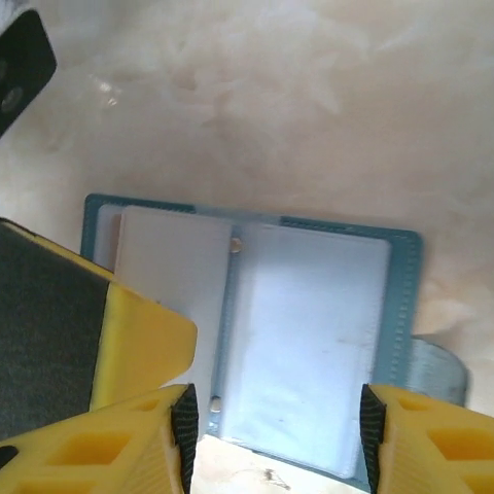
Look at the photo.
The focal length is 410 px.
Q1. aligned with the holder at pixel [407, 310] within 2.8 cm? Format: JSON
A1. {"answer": false}

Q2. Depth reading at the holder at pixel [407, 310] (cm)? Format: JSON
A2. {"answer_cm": 15.6}

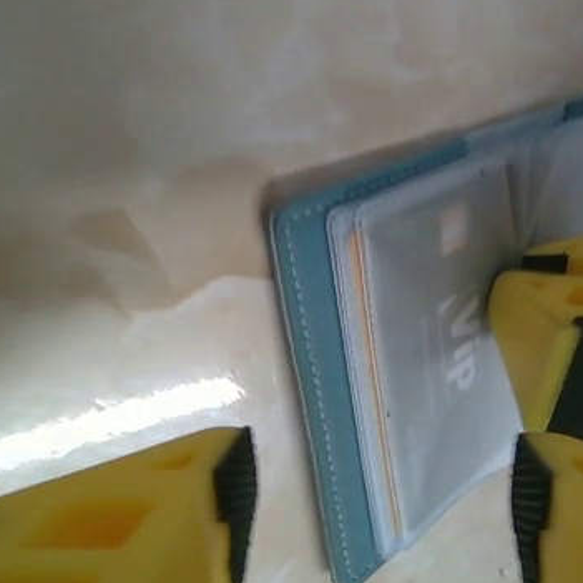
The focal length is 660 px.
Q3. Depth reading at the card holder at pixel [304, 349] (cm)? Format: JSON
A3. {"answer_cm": 14.1}

